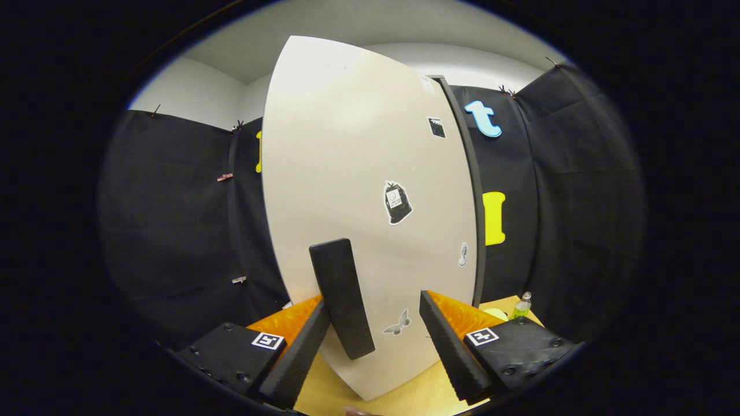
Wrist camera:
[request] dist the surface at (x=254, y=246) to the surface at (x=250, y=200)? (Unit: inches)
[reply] It comes to 11.9 inches.
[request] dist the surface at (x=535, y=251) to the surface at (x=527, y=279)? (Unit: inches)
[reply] It comes to 8.9 inches.
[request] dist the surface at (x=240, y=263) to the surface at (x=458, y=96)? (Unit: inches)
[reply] It comes to 67.4 inches.
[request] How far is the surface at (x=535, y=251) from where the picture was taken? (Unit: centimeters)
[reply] Its depth is about 82.4 centimeters.
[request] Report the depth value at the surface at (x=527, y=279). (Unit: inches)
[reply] Maybe 33.3 inches.
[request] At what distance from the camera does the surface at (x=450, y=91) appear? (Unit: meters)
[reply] It's roughly 0.329 meters from the lens.
